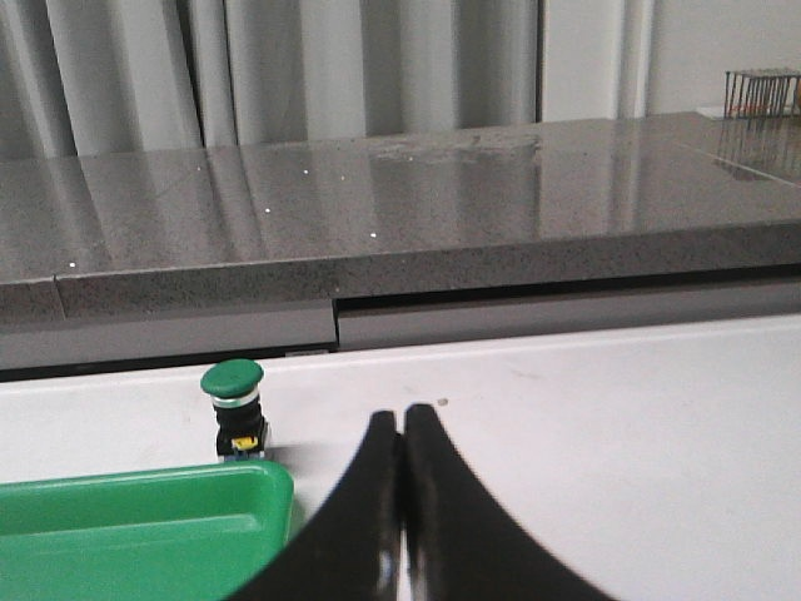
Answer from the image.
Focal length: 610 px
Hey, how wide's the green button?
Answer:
3.7 centimetres
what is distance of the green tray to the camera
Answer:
37.5 centimetres
